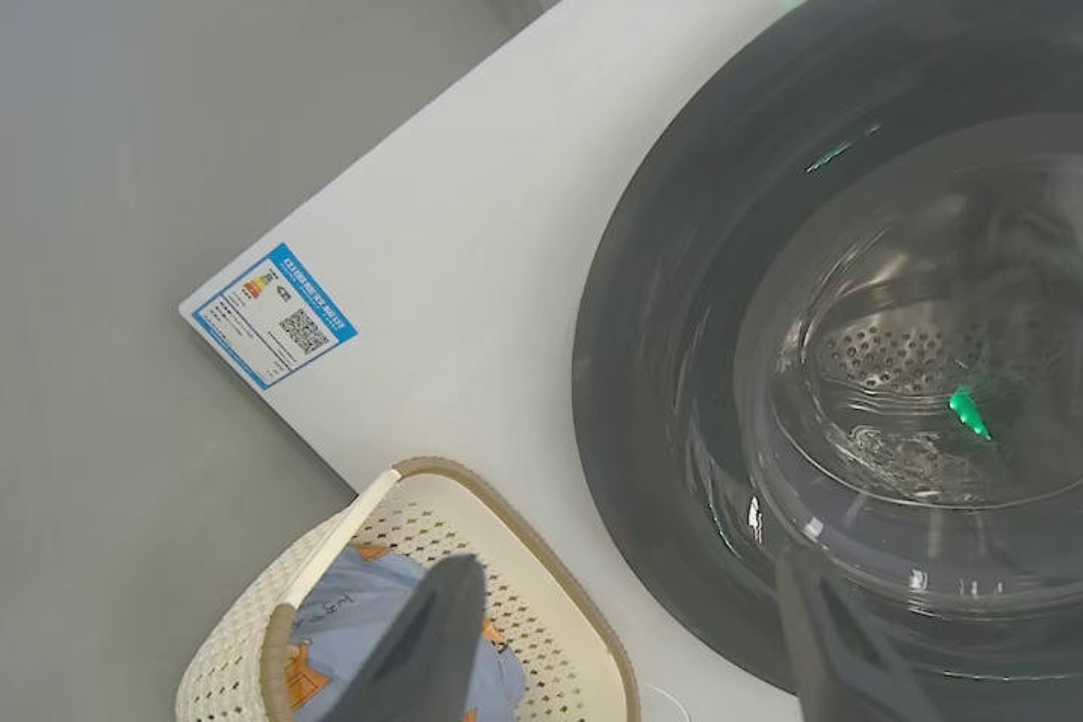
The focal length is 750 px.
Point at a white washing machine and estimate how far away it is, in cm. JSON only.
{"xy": [1005, 253], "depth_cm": 40.1}
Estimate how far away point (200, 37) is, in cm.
59.6
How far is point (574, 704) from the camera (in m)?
0.583
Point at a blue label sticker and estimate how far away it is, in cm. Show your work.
Position in the image: (271, 317)
Endpoints: (239, 279), (306, 363)
Span in the image = √((306 − 239)² + (363 − 279)²) = 107 px
Real span ≈ 6.3 cm
Distance from the camera = focal length × real span ÷ span in the image = 750 × 6.3 ÷ 107 = 44.2 cm
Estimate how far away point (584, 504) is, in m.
0.514
